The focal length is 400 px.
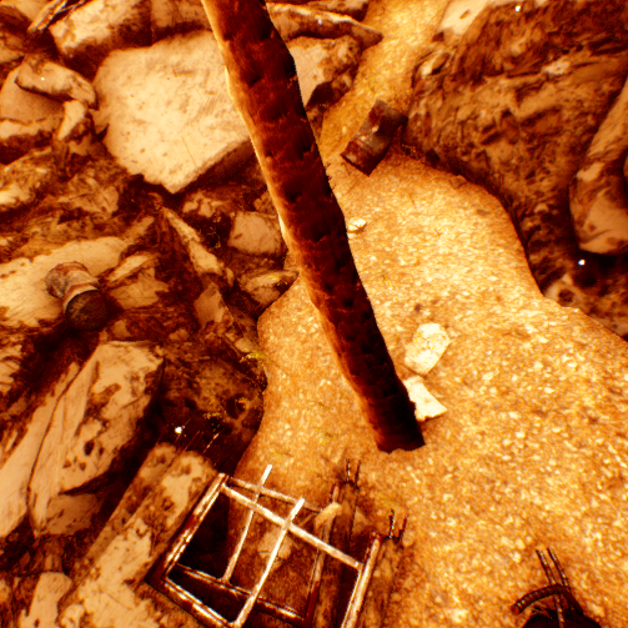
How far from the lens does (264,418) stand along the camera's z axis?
4.40 m

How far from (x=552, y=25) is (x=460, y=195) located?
1.89 metres

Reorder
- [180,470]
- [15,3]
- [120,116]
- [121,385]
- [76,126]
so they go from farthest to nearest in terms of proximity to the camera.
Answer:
[15,3], [120,116], [76,126], [121,385], [180,470]

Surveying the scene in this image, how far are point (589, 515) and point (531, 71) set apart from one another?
4.34 meters

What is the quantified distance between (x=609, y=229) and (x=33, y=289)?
628 centimetres

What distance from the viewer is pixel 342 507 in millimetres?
3279

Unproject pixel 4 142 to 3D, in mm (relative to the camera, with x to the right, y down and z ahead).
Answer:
(-5434, -3001, 6419)

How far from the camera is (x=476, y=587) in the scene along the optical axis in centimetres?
290

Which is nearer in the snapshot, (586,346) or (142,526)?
(142,526)

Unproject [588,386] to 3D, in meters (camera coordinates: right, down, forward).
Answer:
(2.06, 0.54, 3.26)

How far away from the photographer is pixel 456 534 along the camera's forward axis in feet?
10.2

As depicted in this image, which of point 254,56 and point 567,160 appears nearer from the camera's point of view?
point 254,56

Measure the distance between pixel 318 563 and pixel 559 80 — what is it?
5.12 meters

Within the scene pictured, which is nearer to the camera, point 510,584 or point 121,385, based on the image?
point 510,584

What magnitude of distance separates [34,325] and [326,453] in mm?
3840

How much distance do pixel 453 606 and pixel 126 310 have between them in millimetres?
4369

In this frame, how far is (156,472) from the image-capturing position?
344 cm

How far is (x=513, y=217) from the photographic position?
4.44 meters

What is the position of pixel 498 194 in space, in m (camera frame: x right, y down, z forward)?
(2.09, -1.38, 4.72)

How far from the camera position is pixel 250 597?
9.00 feet

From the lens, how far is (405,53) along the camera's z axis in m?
6.44

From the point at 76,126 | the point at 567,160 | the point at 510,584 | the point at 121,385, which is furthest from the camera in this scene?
the point at 76,126

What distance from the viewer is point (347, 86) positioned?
6647 millimetres
